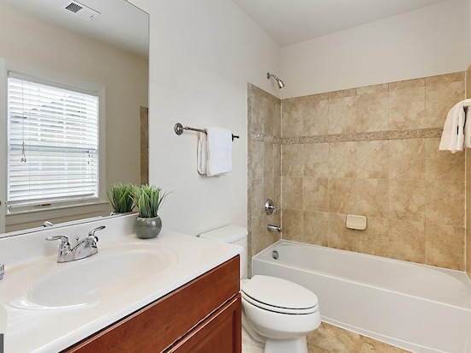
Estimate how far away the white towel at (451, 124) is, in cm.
171.9
